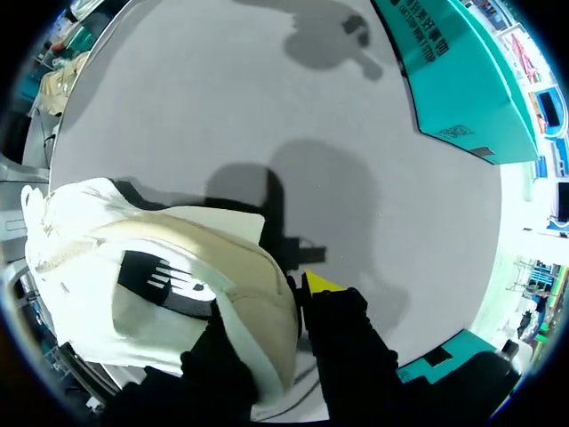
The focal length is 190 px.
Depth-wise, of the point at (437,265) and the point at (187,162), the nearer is the point at (187,162).
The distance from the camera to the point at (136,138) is 149 millimeters.
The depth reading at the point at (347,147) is 173 millimeters.
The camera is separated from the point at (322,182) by 172 millimeters.
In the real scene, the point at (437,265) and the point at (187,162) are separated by 334 millimeters, point to point.
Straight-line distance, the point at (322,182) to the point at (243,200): 74 millimeters.
